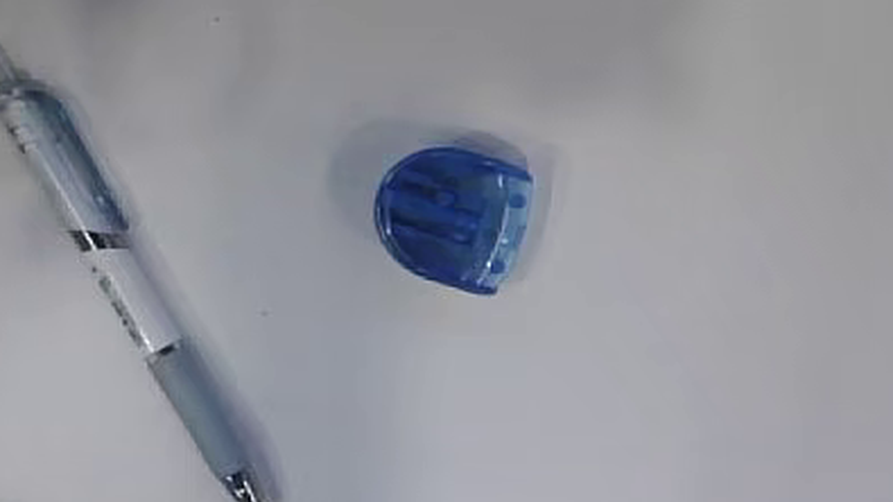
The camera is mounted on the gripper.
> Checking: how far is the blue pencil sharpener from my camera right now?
29.7 centimeters.
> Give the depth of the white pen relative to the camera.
30.3 centimeters.
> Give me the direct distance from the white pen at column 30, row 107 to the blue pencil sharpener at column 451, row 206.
11.8 centimeters.
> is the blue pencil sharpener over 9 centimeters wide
No.
